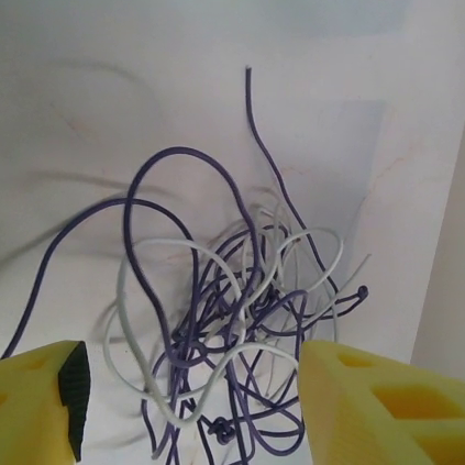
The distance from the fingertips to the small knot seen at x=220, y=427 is 13.1 cm.
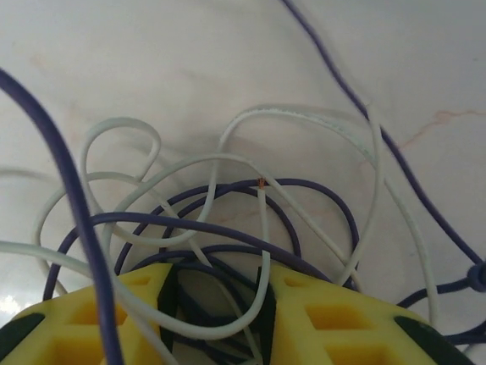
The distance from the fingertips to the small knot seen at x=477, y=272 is 7.5 cm.
